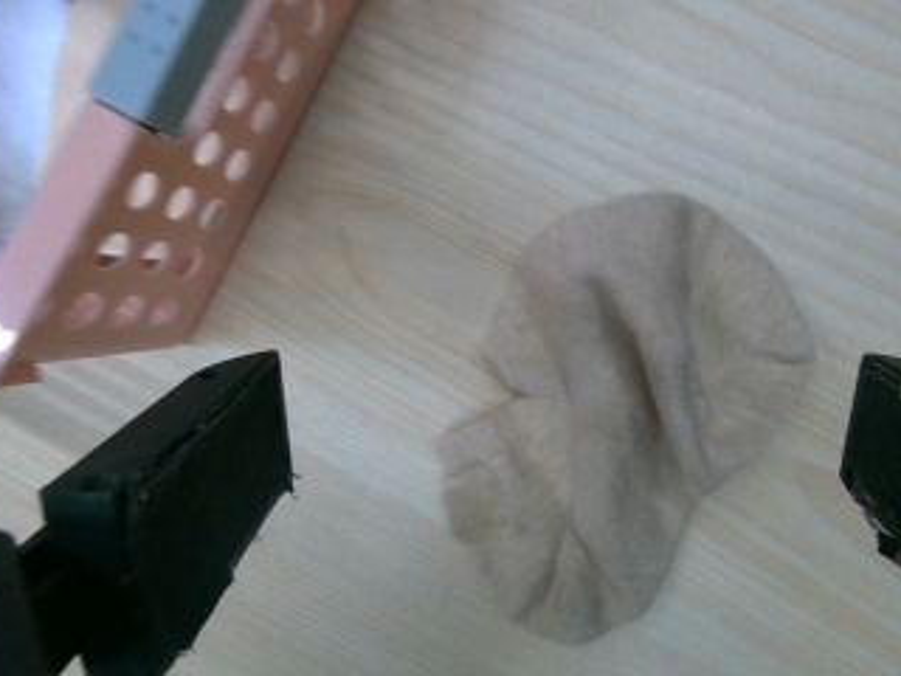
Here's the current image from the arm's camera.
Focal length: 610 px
Operator: How long is the crumpled beige cloth in actual size? Spell it out.
Robot: One hundred twenty-six millimetres
Operator: Is the width of the crumpled beige cloth above 100 millimetres?
Robot: No
Operator: Say which is more distant from the camera: the pink basket or the crumpled beige cloth.
Robot: The crumpled beige cloth
